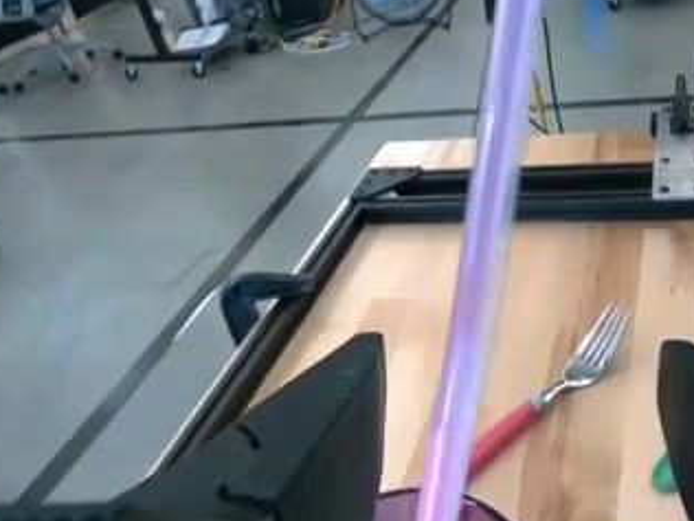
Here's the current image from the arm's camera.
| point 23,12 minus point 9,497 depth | 2.88 m. |
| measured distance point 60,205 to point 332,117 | 1.23 m. |
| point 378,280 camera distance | 0.63 m. |
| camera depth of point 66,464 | 1.91 m. |
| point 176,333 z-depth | 2.25 m. |
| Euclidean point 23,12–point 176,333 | 3.40 m. |
